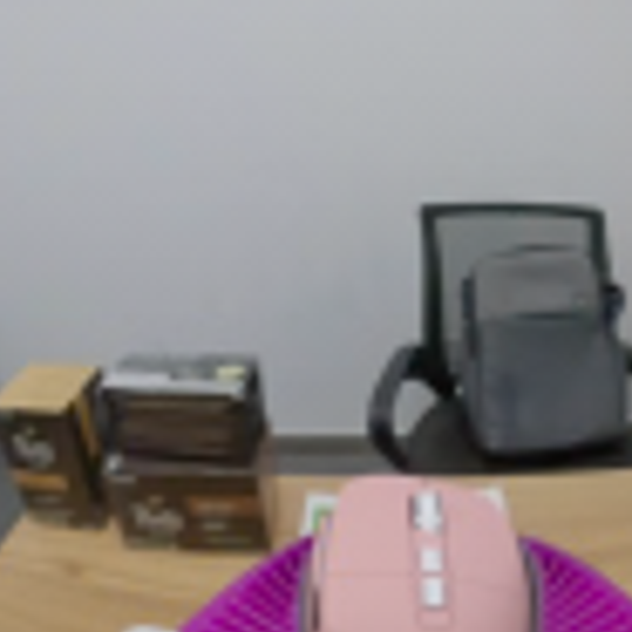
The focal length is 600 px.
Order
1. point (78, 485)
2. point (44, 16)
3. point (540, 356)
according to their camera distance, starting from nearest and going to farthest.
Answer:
point (78, 485) < point (540, 356) < point (44, 16)

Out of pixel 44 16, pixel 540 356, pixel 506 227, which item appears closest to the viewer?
pixel 540 356

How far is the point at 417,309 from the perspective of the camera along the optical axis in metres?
1.77

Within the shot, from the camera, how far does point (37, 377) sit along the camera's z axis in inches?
22.57

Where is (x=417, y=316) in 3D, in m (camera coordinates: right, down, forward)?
(0.304, 0.000, 1.775)

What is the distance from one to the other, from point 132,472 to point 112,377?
0.09 metres

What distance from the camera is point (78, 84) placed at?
5.390 ft

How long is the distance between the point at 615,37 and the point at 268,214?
113.8 cm

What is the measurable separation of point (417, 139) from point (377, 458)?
40.74 inches

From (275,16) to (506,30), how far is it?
64.4 cm

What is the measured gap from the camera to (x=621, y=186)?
1.55 m

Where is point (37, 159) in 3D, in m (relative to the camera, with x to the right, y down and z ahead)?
(-0.925, -0.496, 1.741)

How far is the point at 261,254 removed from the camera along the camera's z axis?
1.77m

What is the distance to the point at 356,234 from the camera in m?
1.71

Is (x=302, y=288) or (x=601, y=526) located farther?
(x=302, y=288)

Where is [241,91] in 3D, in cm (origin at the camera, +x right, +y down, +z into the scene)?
(-22.8, -63.2, 160.3)

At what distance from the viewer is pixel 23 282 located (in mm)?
1896

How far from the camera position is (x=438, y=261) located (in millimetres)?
1255

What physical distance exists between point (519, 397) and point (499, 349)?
3.95 inches

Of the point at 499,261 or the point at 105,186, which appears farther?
the point at 105,186

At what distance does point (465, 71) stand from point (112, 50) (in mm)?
1045

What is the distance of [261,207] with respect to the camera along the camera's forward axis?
67.50 inches

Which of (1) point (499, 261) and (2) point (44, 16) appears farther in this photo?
(2) point (44, 16)
